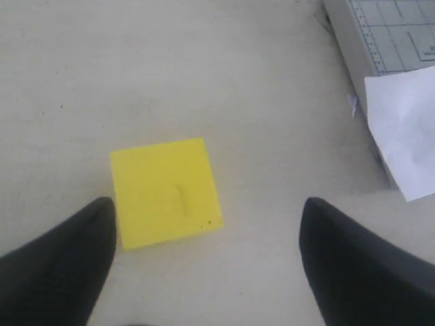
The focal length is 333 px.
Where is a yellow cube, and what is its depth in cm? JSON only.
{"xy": [166, 191], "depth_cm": 20.2}
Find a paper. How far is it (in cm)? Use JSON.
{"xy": [404, 130], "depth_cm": 27.5}
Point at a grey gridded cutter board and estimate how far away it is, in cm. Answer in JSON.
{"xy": [401, 35], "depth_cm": 31.9}
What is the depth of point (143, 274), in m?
0.239
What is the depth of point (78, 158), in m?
0.263
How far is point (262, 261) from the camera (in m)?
0.256
